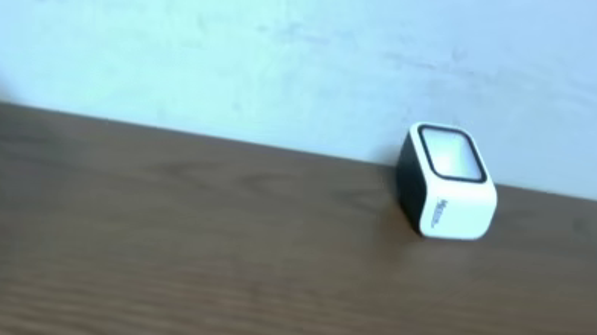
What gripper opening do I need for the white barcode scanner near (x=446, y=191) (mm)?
106
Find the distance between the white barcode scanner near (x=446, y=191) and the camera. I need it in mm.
514
